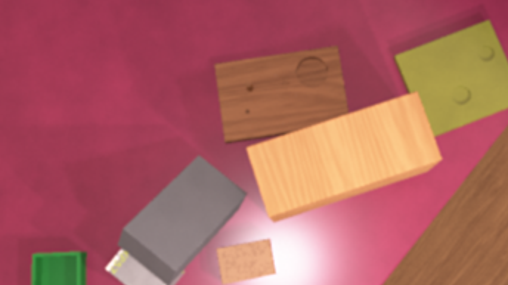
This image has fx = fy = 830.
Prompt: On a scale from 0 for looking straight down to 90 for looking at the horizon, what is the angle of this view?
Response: 9°

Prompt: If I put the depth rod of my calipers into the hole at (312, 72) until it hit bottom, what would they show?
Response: 1.1 centimeters

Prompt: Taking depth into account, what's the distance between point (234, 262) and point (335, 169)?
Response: 19.6 centimeters

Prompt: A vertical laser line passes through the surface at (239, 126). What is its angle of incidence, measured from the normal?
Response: 0°

